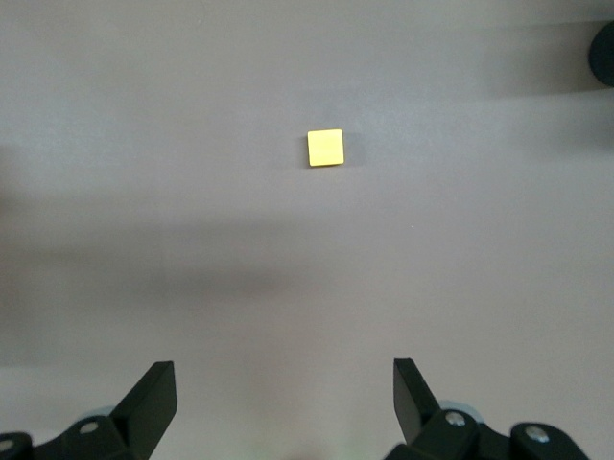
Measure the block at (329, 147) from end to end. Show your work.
Actual size ≈ 5.3 cm
Edges: (307, 149), (343, 146)
Apparent size = √((343 − 307)² + (149 − 146)²) = 36 px
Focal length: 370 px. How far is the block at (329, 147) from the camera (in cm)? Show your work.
Distance = focal length × actual size / apparent size = 370 × 5.3 / 36 = 54.5 cm
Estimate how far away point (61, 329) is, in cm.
64.9
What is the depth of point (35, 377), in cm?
66.7
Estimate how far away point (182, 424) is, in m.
0.67
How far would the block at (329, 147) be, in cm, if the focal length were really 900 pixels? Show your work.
Distance = focal length × actual size / apparent size = 900 × 5.3 / 36 = 132.5 cm
